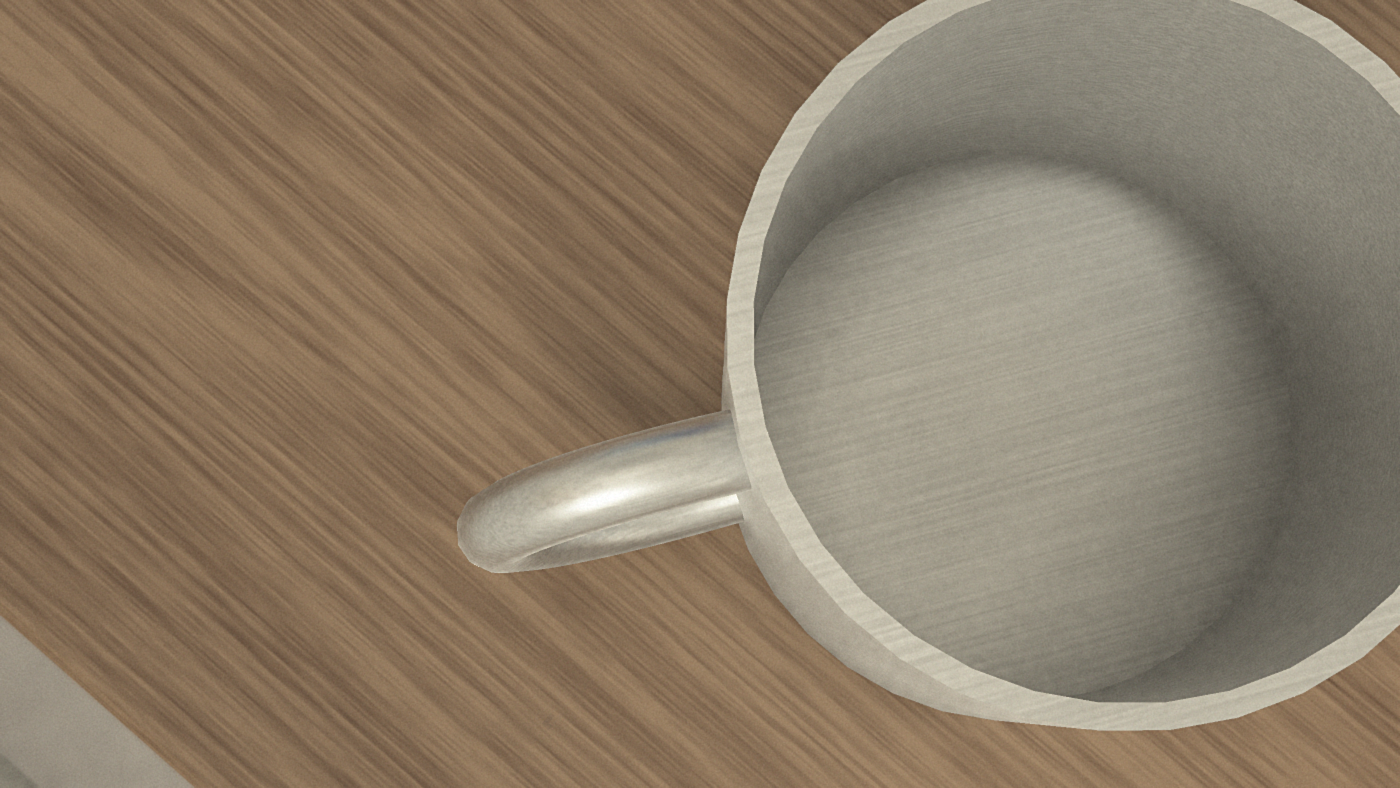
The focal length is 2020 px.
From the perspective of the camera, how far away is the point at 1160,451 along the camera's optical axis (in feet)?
0.990

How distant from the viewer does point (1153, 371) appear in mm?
303

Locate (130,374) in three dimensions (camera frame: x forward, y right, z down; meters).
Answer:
(0.308, -0.087, -0.003)

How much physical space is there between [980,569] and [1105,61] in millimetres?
79

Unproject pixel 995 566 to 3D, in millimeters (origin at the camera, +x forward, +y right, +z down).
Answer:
(299, 44, 26)

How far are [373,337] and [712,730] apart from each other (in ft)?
0.258

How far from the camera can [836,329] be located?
0.305m

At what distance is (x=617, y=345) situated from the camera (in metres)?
0.308

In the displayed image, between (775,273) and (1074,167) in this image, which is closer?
(775,273)

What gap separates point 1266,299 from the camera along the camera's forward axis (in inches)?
11.85

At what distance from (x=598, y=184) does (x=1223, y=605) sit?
0.373ft

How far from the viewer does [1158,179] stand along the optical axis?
300 mm

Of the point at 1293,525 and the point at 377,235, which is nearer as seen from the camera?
the point at 1293,525

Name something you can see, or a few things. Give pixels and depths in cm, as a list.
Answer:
- mug [1049,368]: 30.4 cm

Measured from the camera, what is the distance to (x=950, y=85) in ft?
0.866

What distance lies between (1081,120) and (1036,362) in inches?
1.50

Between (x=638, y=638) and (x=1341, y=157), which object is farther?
(x=638, y=638)

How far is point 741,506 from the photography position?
0.911ft
